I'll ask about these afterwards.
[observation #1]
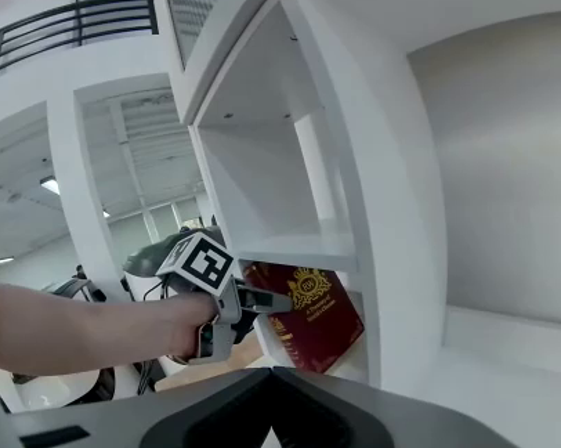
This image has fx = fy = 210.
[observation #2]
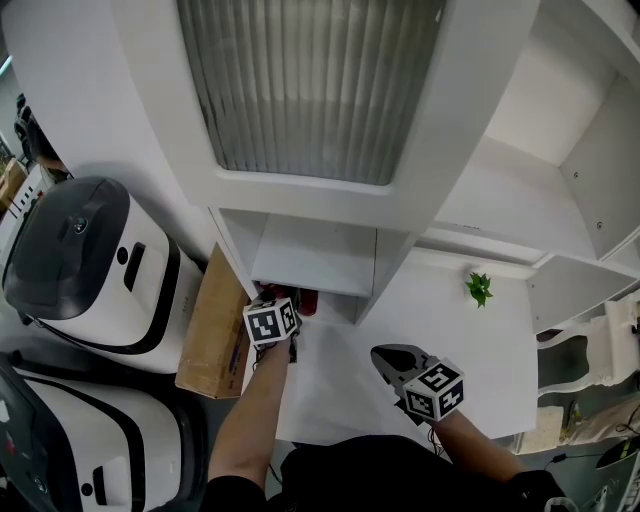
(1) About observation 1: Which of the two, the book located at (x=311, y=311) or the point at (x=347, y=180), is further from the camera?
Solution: book located at (x=311, y=311)
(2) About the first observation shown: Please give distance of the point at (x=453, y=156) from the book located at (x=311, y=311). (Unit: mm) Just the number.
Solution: 351
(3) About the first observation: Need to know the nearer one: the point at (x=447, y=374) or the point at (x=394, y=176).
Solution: point at (x=394, y=176)
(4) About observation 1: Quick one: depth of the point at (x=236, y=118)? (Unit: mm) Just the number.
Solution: 364
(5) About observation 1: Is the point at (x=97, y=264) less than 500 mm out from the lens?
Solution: no
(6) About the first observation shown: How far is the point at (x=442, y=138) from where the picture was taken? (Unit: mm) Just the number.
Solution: 289
